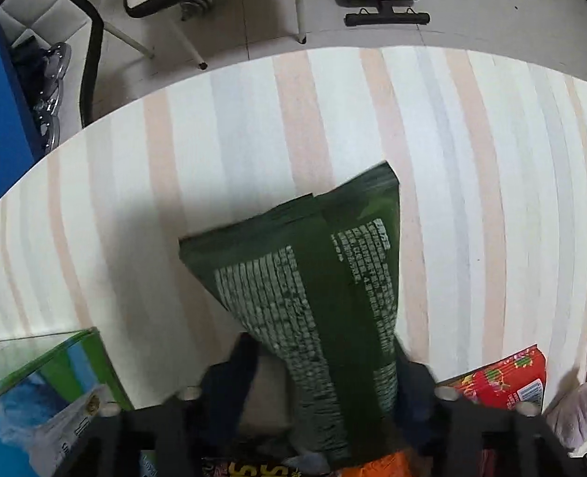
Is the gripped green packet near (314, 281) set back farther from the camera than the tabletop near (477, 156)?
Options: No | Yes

No

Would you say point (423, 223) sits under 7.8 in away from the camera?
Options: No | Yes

Yes

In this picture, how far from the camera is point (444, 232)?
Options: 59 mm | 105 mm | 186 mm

105 mm

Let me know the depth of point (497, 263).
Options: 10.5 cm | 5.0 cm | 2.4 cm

10.5 cm

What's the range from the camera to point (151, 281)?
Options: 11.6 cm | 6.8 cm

11.6 cm

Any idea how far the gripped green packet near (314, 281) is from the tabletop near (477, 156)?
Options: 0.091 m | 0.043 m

0.091 m

